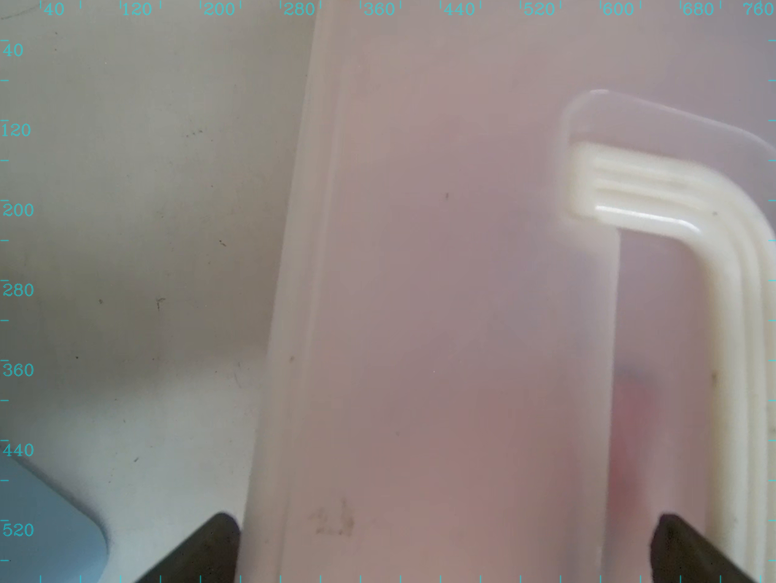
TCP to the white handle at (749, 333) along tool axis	0.7 inches
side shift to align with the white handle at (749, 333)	right 2.6 inches
